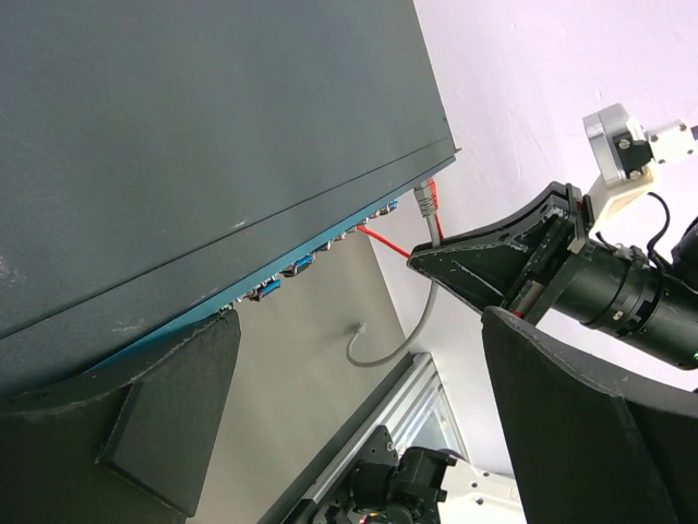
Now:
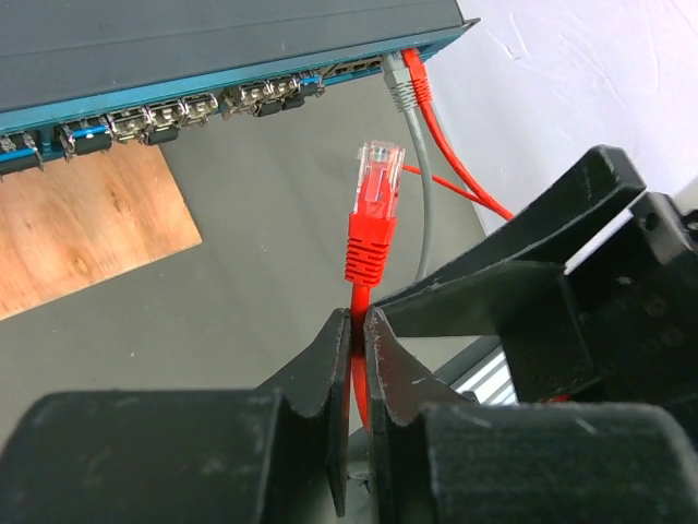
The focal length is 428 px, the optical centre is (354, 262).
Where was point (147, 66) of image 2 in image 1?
[337, 207]
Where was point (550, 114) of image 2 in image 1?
[447, 190]
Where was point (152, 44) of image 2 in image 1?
[337, 189]
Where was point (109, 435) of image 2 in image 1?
on the gripper
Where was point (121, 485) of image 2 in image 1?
on the gripper
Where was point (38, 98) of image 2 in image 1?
[294, 241]
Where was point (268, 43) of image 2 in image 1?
[384, 180]
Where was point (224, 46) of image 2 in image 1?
[366, 186]
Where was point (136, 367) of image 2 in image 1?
hidden
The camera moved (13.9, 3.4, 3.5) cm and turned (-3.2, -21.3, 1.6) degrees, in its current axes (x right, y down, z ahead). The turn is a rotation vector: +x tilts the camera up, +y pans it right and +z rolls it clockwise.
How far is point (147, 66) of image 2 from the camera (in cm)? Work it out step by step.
Match in image 1: (337, 207)
Lens distortion: small
Without the rotation = (337, 207) rotated by (3.2, 21.3, -1.6) degrees = (500, 177)
Disparity in x = 500 − 147 = 353 px
Pixels from centre = 500 − 354 = 146 px
Depth = (focal length × move right − pixels from centre × move ahead) / disparity = (428 × 13.9 − 146 × 3.5) / 353 = (5949.2 − 511) / 353 = 5438.2 / 353 = 15.4 cm
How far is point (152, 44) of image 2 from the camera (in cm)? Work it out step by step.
Match in image 1: (337, 189)
Lens distortion: small
Without the rotation = (337, 189) rotated by (3.2, 21.3, -1.6) degrees = (500, 157)
Disparity in x = 500 − 152 = 348 px
Pixels from centre = 500 − 354 = 146 px
Depth = (focal length × move right − pixels from centre × move ahead) / disparity = (428 × 13.9 − 146 × 3.5) / 348 = (5949.2 − 511) / 348 = 5438.2 / 348 = 15.6 cm
